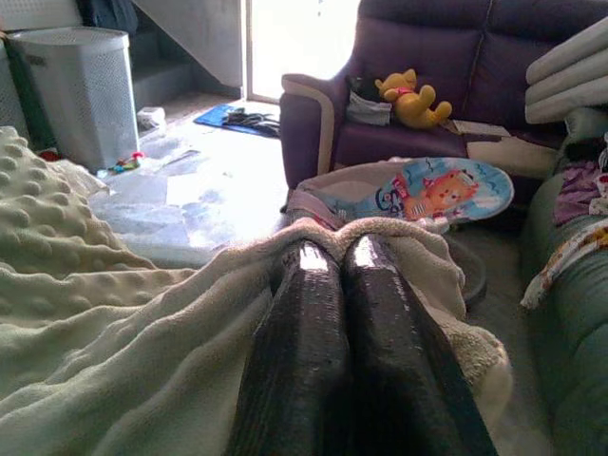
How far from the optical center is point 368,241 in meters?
0.10

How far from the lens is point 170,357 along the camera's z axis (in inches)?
3.88

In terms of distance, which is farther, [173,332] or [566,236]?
[566,236]

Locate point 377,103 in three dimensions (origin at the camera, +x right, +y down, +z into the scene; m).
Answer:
(0.275, -0.463, 1.482)

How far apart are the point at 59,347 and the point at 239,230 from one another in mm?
1262

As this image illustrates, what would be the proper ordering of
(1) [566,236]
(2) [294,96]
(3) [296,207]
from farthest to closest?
(2) [294,96] > (3) [296,207] > (1) [566,236]

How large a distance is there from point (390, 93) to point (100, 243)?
1403 millimetres

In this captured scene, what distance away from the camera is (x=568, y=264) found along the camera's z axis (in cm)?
84.0

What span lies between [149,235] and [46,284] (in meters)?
1.24

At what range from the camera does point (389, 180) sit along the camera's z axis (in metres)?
1.29

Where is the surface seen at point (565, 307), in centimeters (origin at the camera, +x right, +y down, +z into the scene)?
(54.2, 17.2, 80.8)

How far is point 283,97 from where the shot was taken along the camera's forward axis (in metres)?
1.43

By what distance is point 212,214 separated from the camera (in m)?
1.49

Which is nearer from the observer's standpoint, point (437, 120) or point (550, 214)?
point (550, 214)

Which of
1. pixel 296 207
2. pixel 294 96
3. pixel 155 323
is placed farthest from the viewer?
pixel 294 96

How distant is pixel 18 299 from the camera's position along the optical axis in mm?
185

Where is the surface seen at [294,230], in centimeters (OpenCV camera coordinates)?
(-0.3, 0.2, 10.5)

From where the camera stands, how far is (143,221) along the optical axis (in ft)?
4.65

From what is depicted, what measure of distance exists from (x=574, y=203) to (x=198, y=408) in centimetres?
106.5

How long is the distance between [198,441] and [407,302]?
60mm

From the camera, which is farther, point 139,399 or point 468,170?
point 468,170

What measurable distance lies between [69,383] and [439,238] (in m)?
0.12

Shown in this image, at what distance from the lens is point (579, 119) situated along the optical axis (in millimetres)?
1081
